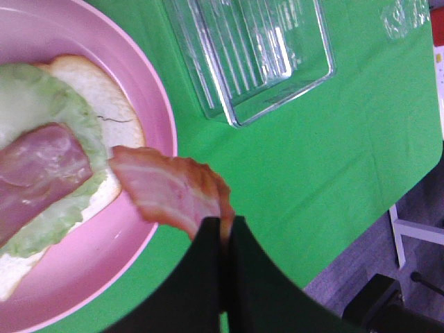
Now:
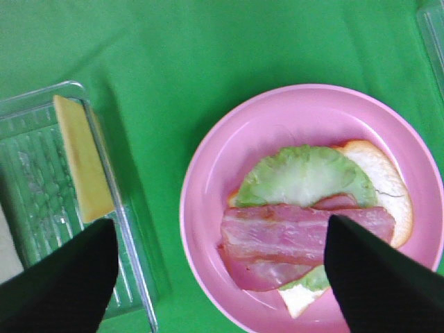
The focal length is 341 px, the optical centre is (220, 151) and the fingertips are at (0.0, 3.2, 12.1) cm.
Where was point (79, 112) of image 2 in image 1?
out of view
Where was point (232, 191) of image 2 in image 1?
out of view
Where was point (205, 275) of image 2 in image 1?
out of view
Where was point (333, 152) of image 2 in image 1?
[33, 71]
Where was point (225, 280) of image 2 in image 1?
out of view
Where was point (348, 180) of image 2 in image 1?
[59, 106]
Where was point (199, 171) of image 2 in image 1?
out of view
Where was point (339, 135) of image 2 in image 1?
[47, 49]
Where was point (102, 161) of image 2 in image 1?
out of view
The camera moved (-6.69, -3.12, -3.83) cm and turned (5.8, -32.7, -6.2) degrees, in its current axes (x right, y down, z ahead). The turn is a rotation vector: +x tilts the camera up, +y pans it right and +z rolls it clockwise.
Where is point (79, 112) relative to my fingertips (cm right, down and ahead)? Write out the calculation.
Match in image 1: out of view, so can't triangulate
Depth: about 23.2 cm
Right of the camera = (x - centre x) * depth / focal length = (79 - 220) * 23.2 / 341 = -9.6 cm
Down from the camera = (y - centre y) * depth / focal length = (112 - 151) * 23.2 / 341 = -2.7 cm
Offset = (right, down, depth) - fingertips = (-9.6, -2.7, 23.2) - (0.0, 3.2, 12.1) = (-9.6, -5.9, 11.1) cm
Between the fingers? no
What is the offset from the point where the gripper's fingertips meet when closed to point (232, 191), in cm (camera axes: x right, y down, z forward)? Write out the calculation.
Match in image 1: out of view, so can't triangulate
Depth: about 28.8 cm
Right of the camera = (x - centre x) * depth / focal length = (232 - 220) * 28.8 / 341 = 1.0 cm
Down from the camera = (y - centre y) * depth / focal length = (191 - 151) * 28.8 / 341 = 3.4 cm
Offset = (right, down, depth) - fingertips = (1.0, 3.4, 28.8) - (0.0, 3.2, 12.1) = (1.0, 0.2, 16.7) cm
Between the fingers? no
